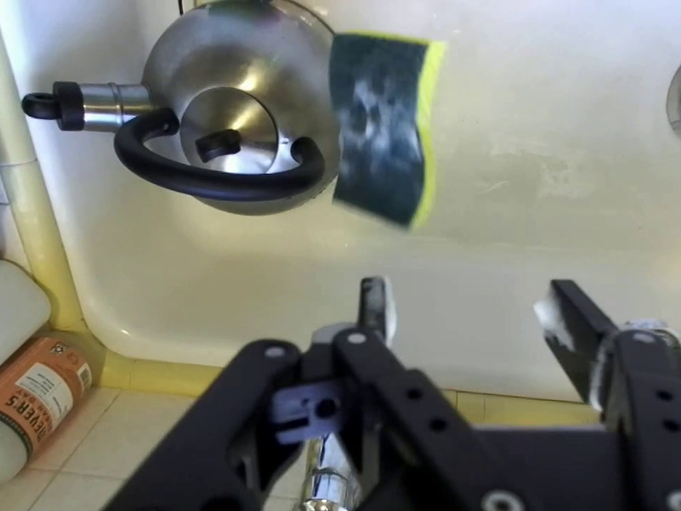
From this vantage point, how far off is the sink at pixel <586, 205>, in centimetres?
52.5
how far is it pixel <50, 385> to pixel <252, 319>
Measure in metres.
0.176
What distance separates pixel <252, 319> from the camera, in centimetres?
52.4
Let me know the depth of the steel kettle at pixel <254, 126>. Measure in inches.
15.9
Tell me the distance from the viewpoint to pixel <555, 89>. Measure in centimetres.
47.9
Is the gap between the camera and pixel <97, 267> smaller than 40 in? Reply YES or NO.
YES
